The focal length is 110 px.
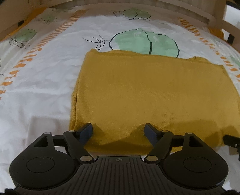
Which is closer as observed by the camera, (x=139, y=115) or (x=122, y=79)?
(x=139, y=115)

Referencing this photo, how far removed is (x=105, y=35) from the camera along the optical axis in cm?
36.0

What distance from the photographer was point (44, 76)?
207mm

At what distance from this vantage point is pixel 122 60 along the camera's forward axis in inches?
9.18

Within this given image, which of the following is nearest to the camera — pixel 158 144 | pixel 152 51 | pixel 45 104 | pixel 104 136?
pixel 158 144

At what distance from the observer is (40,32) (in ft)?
1.354

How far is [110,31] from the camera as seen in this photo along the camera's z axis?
15.03 inches

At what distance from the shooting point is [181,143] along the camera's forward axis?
3.26 inches

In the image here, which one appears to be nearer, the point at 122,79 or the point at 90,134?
the point at 90,134

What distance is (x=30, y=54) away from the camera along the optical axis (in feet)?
0.968

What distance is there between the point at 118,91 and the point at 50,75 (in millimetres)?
160

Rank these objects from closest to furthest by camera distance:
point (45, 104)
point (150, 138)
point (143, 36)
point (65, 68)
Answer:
1. point (150, 138)
2. point (45, 104)
3. point (65, 68)
4. point (143, 36)

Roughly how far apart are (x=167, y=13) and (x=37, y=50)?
3.263 ft

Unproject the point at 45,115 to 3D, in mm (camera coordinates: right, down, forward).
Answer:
(-114, 24, 146)

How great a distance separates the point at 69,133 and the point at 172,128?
127mm

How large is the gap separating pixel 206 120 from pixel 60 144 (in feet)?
0.674

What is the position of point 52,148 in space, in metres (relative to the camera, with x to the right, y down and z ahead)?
(-0.048, 0.035, 0.065)

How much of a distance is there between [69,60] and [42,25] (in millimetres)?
518

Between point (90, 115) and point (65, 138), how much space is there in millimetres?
65

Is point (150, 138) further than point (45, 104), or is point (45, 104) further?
point (45, 104)

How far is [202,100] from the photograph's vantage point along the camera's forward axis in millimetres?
164

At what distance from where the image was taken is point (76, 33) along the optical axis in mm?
381

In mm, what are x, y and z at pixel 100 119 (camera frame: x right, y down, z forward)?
(-24, 25, 144)
